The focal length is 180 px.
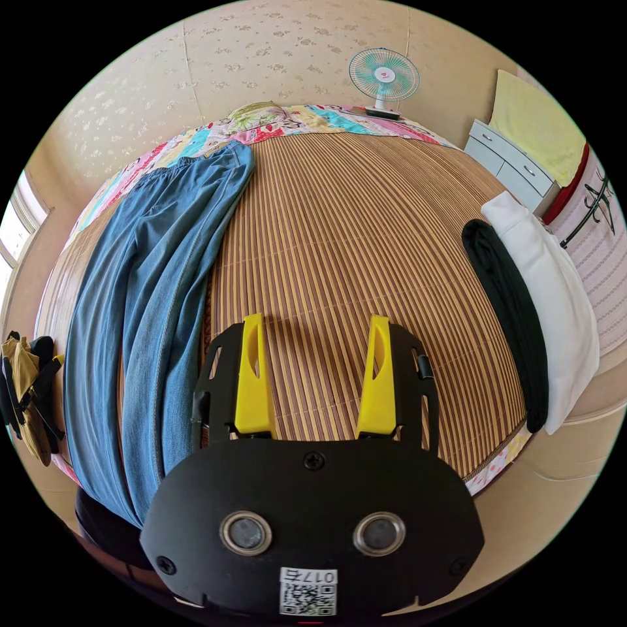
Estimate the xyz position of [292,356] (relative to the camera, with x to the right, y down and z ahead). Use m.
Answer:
(-0.018, 0.031, 0.157)

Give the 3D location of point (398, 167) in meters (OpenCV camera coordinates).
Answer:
(0.171, -0.311, 0.271)

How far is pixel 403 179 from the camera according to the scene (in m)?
0.25

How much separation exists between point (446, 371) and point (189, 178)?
55.6 cm

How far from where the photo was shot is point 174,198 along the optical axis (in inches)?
10.00

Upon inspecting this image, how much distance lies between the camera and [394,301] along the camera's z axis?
0.17 metres

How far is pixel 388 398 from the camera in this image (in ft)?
0.23

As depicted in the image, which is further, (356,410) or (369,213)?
(369,213)

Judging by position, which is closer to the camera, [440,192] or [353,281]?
[353,281]

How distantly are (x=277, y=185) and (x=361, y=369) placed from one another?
0.30 m

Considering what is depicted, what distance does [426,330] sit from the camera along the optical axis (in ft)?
0.52

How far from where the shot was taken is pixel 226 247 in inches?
8.06

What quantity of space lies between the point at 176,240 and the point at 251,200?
0.414ft

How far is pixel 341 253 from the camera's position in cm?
19.3

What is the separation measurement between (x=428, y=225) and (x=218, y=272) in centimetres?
28.3

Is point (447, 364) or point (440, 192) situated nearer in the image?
point (447, 364)

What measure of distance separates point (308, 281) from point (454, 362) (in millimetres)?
168

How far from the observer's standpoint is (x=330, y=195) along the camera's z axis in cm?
23.3

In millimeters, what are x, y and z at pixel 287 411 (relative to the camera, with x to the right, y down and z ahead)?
(-22, 76, 141)

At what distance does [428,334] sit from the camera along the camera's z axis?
157mm

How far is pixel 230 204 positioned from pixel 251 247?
0.343ft
